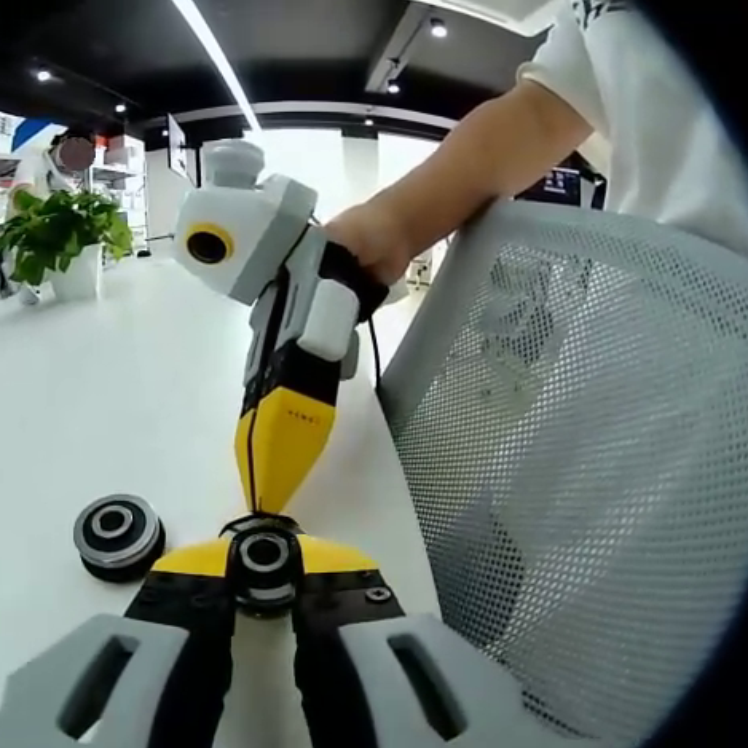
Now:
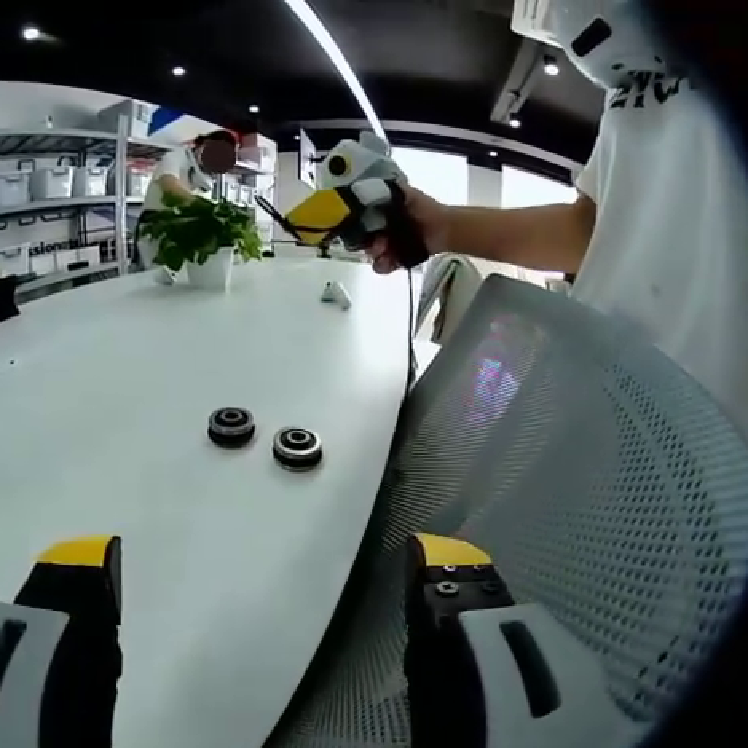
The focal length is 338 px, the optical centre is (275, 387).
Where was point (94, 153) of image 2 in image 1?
out of view
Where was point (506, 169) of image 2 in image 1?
[382, 137]
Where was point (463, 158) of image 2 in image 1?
[337, 131]
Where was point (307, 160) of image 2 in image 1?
[176, 149]
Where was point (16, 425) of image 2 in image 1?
out of view
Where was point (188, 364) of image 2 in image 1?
[45, 412]
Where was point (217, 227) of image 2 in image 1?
[77, 221]
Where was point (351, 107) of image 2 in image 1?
[222, 95]
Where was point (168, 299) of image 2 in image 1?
[33, 321]
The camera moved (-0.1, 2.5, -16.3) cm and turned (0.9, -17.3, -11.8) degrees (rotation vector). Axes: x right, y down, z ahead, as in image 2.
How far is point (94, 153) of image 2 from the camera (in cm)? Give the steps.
Same point in image 1: out of view, so can't triangulate
Depth by eye ~ 220.3 cm
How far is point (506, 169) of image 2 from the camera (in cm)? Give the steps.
Same point in image 1: (382, 137)
Lens distortion: too large to triangulate
Depth by eye ~ 381.1 cm
